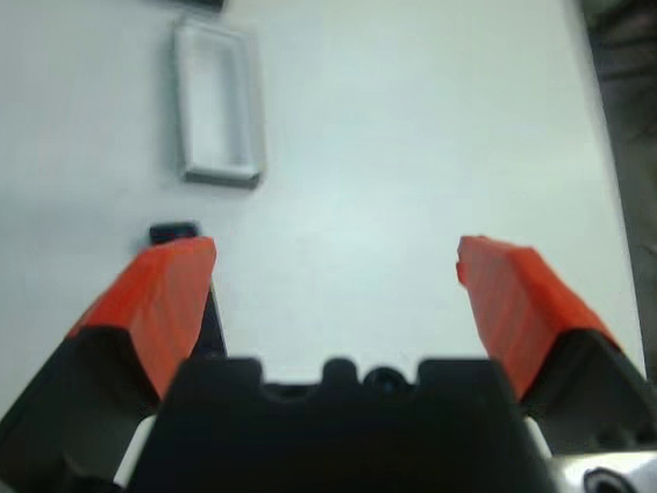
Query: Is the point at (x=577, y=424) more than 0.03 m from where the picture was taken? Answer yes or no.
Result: yes
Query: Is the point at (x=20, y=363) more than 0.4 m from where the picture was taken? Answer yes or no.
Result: no
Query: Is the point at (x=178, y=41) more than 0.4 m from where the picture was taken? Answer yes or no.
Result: no
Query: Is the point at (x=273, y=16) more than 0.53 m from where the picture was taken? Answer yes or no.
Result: no
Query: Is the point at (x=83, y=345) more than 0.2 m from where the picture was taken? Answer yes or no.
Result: no
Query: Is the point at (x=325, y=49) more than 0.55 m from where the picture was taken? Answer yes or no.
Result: no
